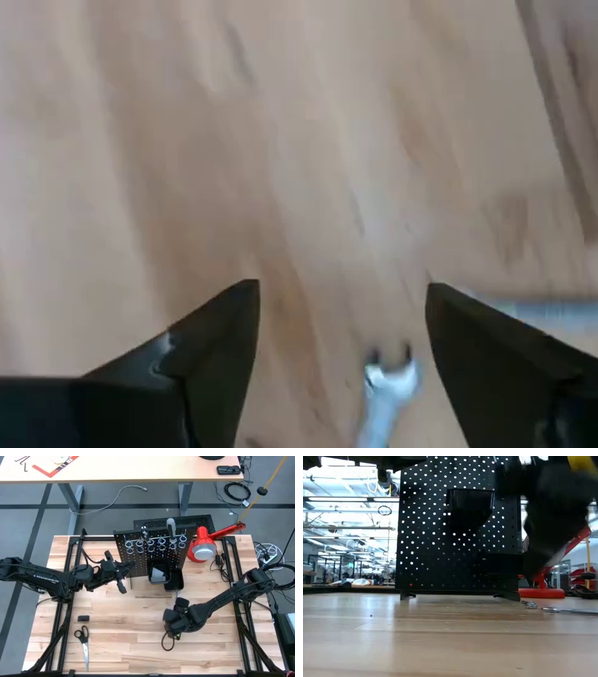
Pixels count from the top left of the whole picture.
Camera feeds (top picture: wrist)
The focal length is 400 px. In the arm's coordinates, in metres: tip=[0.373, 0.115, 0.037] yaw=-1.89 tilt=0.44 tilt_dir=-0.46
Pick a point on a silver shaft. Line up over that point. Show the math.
Silver shaft: pixel (581, 310)
Where the gripper would land: (328, 282)
Offset right in the image ≈ 0.103 m
Offset up in the image ≈ -0.011 m
Image right, in the arm's axes = (cos(yaw), sin(yaw)) = (cos(-1.89), sin(-1.89)) = (-0.314, -0.949)
Image up, in the arm's axes = (-sin(yaw), cos(yaw)) = (0.949, -0.314)
Move = offset right * image right + offset up * image up = 0.103 * (-0.314, -0.949) + (-0.011) * (0.949, -0.314) = (-0.043, -0.094) m
Goal = tip + move = (0.373, 0.115) + (-0.043, -0.094) = (0.330, 0.021) m
Length of the move = sqrt((-0.043)^2 + (-0.094)^2) = 0.103 m
Lined up before moving (within 0.02 m)? 0.103 >= 0.02, so no
